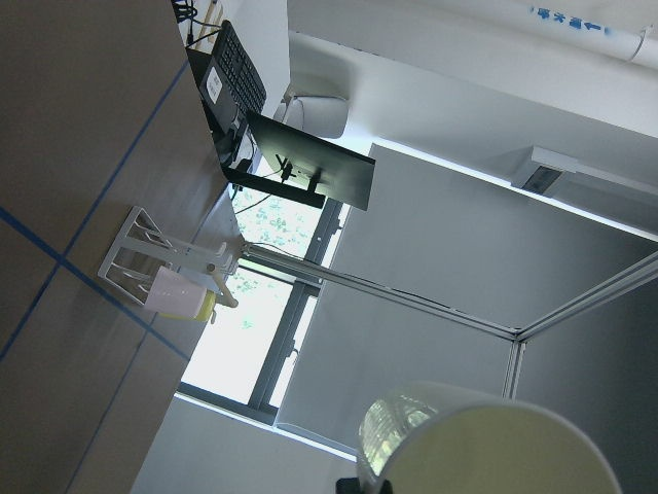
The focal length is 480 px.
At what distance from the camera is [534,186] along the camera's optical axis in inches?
106.00

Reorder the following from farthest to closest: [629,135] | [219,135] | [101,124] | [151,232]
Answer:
[629,135] → [219,135] → [151,232] → [101,124]

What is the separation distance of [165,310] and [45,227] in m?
0.23

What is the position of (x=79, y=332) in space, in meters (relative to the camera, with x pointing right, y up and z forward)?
(-0.400, -0.133, 0.765)

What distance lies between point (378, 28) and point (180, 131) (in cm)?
179.4

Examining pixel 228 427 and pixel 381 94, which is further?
pixel 381 94

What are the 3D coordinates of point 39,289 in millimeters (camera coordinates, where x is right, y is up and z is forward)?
(-386, -53, 635)

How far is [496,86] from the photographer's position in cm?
228.1

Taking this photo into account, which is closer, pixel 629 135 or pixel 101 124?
pixel 101 124

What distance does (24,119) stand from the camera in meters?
0.52

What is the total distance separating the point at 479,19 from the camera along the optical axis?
2.37m

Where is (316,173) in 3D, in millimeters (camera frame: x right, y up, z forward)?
(-36, 205, 1284)

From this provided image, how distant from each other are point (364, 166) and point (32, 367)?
75.4 centimetres

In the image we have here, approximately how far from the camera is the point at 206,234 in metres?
1.18

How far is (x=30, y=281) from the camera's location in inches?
24.08

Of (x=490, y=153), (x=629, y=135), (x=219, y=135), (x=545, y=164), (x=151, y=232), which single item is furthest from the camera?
(x=490, y=153)

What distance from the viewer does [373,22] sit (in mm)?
2364

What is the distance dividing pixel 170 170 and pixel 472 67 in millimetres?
1875

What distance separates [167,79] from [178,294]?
34.9 cm

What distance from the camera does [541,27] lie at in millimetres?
2285

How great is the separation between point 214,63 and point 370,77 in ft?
5.29

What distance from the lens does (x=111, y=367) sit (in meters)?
0.92

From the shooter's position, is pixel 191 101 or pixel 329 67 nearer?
pixel 191 101
